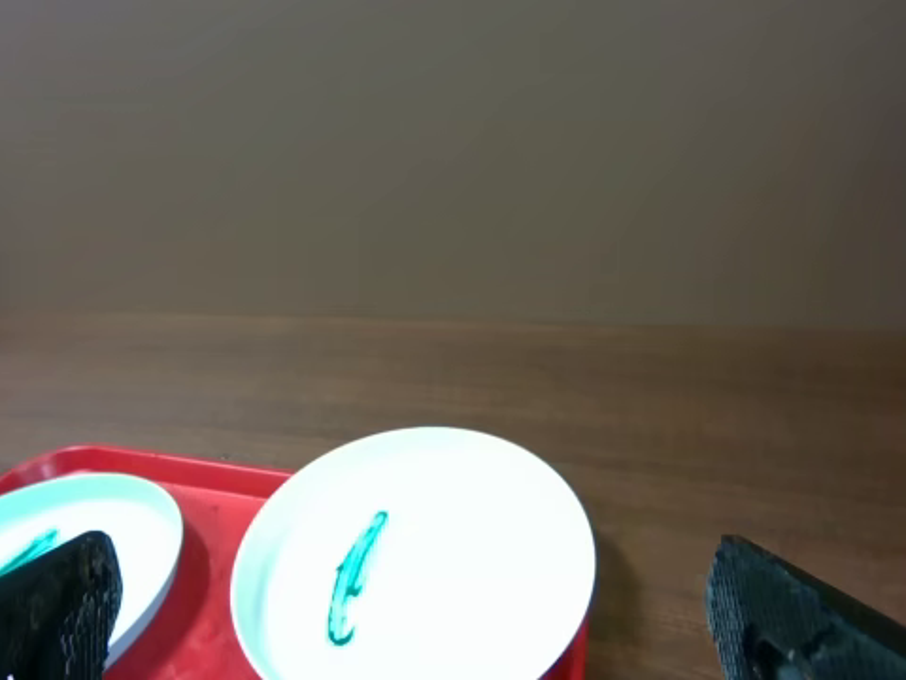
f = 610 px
Find the red tray at pixel (185, 648) in the image. Is the plate at pixel (412, 575) to the right or left of it?
A: right
B: left
A

To widen the gap from the plate at pixel (412, 575), which vertical direction should the gripper move in the picture?
A: down
B: up
B

Would 30 centimetres of travel straight ahead put the fingertips further forward than the red tray at pixel (185, 648)?
A: Yes
B: No
A

